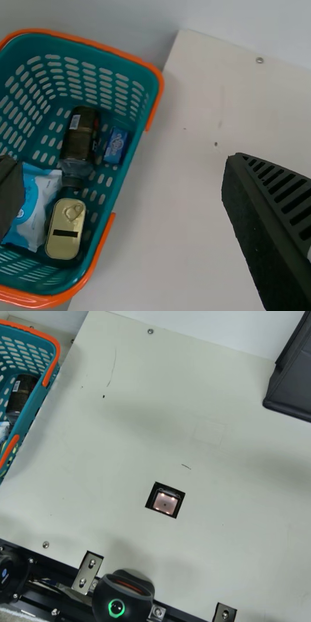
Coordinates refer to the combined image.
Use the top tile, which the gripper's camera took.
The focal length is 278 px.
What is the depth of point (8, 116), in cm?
48.6
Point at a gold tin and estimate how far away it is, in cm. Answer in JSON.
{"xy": [65, 229], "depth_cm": 47.5}
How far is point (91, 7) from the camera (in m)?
0.581
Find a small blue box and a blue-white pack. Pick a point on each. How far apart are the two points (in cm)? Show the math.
Small blue box: pixel (116, 146), depth ~ 56.8 cm
Blue-white pack: pixel (32, 209), depth ~ 47.5 cm
Offset in the image plane ~ 17.4 cm
Depth offset = 56.8 - 47.5 = 9.3 cm
Straight-line distance = sqrt(offset in the image plane**2 + depth offset**2) = sqrt(17.4**2 + 9.3**2) = 19.7 cm
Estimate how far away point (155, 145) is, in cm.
45.2
